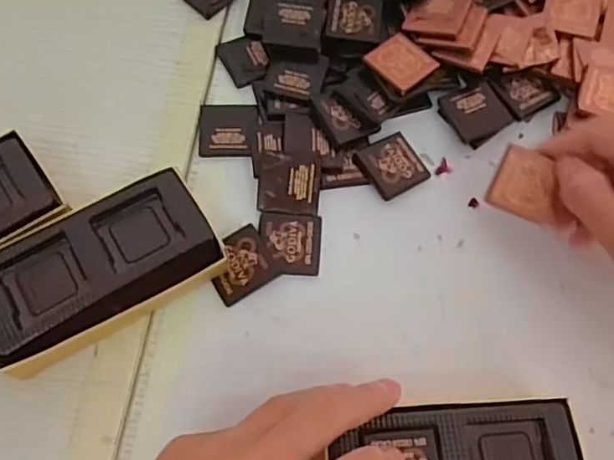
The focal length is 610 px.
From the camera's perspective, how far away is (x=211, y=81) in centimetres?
37.5

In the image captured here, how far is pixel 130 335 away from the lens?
313 mm

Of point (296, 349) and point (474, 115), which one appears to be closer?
point (296, 349)

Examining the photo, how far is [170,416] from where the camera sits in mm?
301

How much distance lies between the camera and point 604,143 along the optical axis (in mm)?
287

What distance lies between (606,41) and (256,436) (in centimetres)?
31.6

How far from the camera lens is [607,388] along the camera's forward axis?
1.025 ft

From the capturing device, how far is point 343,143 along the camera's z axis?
35.2 cm

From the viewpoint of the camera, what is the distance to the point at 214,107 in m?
0.367

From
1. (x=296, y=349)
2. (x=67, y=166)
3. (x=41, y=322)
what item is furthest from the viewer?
(x=67, y=166)

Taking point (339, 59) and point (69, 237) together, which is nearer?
point (69, 237)

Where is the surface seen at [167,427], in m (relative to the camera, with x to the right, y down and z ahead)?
(-0.067, 0.096, 0.298)

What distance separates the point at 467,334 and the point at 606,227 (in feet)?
0.290

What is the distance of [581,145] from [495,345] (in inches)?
4.34

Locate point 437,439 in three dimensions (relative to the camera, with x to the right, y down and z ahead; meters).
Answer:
(0.058, 0.093, 0.273)

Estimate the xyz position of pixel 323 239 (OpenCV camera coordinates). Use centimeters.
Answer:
(0.9, 0.5, 33.8)

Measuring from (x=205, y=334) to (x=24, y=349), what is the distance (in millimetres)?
84

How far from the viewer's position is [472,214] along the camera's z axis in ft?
1.141

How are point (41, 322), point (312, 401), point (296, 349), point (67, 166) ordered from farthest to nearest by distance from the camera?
point (67, 166) > point (296, 349) > point (41, 322) > point (312, 401)

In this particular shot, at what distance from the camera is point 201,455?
23.5 centimetres

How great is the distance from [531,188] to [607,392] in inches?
4.35

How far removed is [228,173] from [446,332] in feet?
0.489
